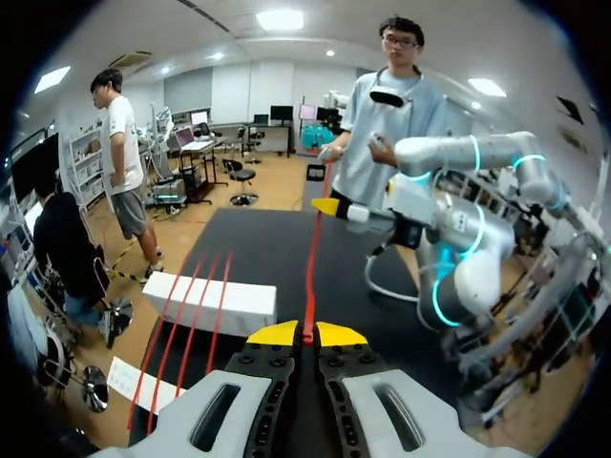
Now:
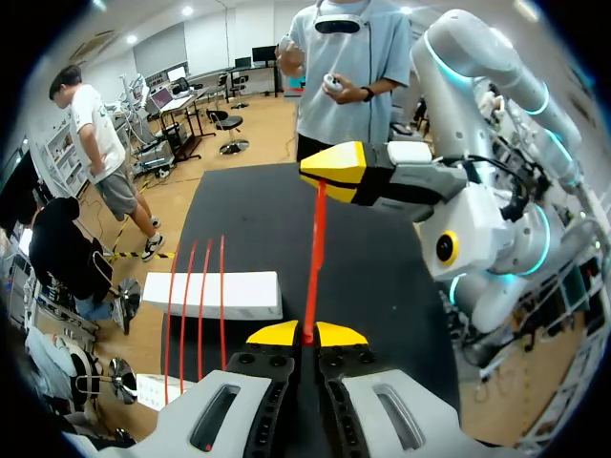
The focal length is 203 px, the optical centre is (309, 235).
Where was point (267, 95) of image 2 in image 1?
[280, 155]
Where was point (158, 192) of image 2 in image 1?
[166, 226]
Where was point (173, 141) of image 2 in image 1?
[187, 182]
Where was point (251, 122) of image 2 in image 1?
[263, 178]
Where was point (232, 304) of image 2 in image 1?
[230, 309]
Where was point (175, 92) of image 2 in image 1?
[196, 134]
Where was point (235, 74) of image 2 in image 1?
[252, 130]
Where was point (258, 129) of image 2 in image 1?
[268, 185]
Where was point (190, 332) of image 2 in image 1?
[180, 340]
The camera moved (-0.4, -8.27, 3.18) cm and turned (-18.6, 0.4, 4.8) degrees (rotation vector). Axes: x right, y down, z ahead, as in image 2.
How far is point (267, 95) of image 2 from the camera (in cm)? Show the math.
Same point in image 1: (280, 155)
Lens distortion: too large to triangulate
Estimated depth ~ 358.2 cm
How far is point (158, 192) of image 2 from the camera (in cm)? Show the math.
Same point in image 1: (166, 226)
Lens distortion: too large to triangulate
Estimated depth ~ 174.7 cm
